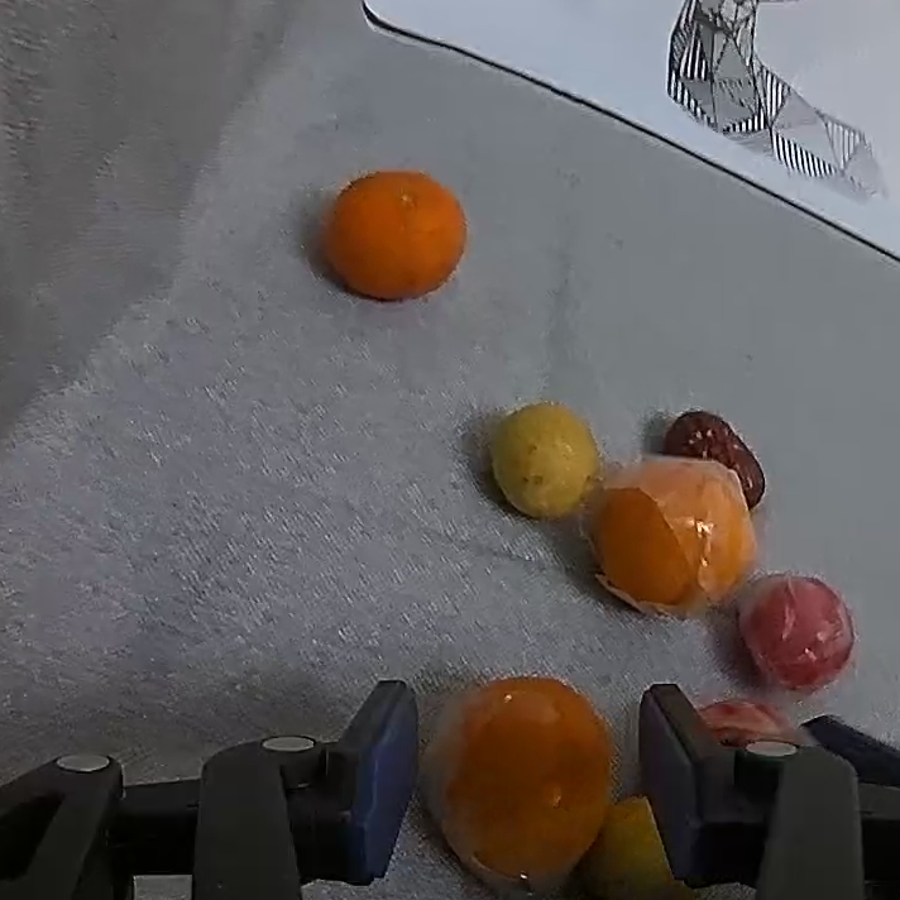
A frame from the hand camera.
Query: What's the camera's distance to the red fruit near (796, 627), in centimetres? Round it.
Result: 23 cm
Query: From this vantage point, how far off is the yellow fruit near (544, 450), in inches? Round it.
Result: 9 in
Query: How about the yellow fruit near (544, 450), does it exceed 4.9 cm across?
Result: no
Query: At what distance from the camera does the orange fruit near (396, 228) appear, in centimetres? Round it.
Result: 24 cm
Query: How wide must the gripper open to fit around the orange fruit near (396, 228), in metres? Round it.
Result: 0.04 m
